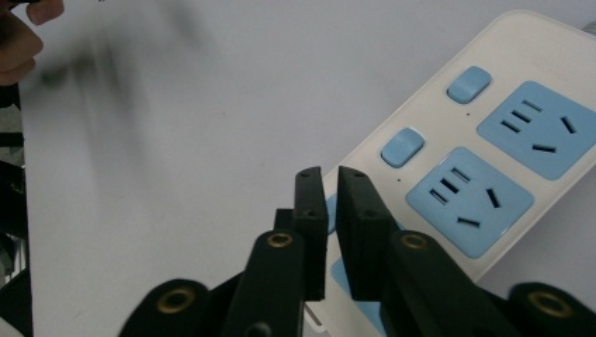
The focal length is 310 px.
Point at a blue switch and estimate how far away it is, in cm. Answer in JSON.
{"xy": [473, 80], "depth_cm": 13.4}
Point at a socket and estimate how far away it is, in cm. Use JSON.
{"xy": [539, 127], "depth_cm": 12.1}
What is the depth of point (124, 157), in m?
0.221
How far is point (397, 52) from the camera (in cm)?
18.8
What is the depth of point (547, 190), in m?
0.112
